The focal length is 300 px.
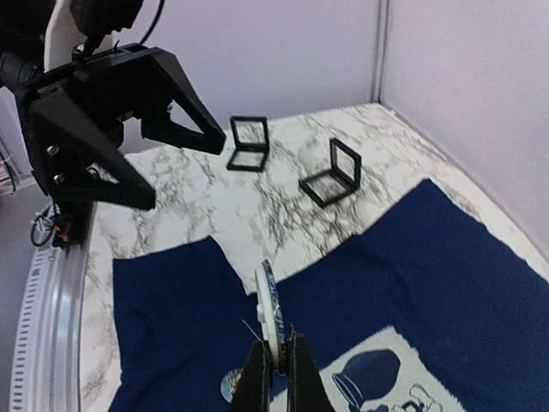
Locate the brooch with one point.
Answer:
(268, 300)

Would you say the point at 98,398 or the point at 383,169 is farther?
the point at 383,169

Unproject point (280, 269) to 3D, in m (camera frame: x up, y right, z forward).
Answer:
(-0.086, 0.018, 0.381)

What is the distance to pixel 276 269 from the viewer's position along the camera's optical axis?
1.257ft

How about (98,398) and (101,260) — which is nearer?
(98,398)

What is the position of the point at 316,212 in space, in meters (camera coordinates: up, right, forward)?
(-0.013, 0.077, 0.454)

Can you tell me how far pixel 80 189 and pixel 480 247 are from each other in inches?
19.36

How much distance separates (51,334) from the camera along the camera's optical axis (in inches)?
12.33

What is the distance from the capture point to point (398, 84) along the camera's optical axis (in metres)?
0.667

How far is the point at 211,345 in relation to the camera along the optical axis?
306 millimetres

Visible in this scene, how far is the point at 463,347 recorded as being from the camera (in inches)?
10.62

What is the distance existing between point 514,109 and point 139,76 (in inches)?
21.63

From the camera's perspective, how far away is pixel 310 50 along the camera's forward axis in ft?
2.128

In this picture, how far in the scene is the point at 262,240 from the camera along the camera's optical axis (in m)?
0.420

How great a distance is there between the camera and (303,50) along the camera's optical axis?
645mm

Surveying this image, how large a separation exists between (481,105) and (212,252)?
1.786ft

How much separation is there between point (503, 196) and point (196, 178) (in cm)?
58.4

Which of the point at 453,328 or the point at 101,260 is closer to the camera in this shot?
the point at 453,328
